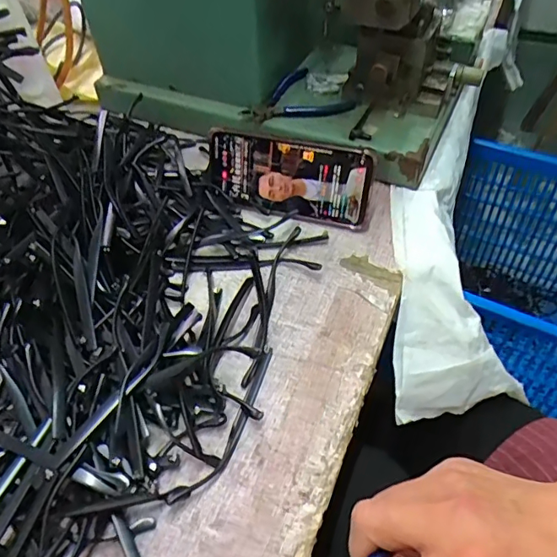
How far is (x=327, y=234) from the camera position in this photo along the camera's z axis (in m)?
0.49

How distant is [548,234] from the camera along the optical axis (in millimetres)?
1248

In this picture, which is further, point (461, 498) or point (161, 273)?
point (161, 273)

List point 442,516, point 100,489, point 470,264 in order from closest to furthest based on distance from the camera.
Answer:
point 442,516 → point 100,489 → point 470,264

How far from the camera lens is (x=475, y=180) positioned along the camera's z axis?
4.014ft

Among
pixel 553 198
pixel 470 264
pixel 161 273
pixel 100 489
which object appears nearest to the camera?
pixel 100 489

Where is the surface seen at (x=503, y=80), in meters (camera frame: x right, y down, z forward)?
(0.577, -0.507, 1.293)

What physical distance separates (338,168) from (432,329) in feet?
0.56

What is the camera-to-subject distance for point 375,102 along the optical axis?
567 mm

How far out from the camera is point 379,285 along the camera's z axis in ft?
1.50

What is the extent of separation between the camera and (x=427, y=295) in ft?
1.50

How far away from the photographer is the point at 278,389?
390 mm

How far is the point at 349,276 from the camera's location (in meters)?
0.46

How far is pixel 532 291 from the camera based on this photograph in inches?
53.11

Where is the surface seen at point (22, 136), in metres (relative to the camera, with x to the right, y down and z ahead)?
(-0.231, -0.128, 0.455)

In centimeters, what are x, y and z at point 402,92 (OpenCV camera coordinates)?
(13.6, -20.4, 55.2)

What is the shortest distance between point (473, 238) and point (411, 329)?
3.287 ft

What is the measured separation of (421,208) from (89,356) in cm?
33.7

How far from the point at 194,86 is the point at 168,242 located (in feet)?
0.73

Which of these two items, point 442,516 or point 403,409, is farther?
point 403,409

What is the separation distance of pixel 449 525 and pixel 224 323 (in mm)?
253

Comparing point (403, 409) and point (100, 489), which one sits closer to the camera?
point (100, 489)

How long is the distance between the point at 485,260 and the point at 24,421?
1.27 metres
